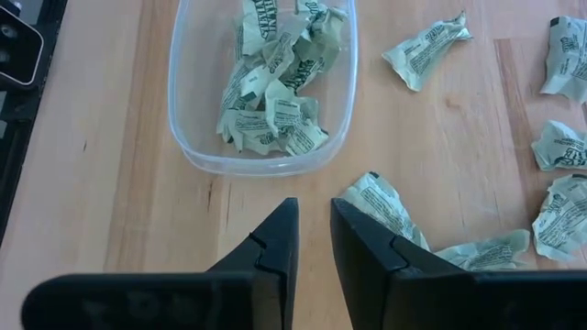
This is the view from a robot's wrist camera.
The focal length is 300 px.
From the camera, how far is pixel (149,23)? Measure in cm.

About 22.6 centimeters

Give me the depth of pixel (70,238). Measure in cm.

About 18.5 centimeters

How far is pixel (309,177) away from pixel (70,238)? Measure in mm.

About 154 millimeters

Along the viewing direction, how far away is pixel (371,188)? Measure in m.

About 0.173 meters

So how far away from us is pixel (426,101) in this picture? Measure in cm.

About 19.0 centimeters

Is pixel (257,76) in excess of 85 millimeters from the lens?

Yes

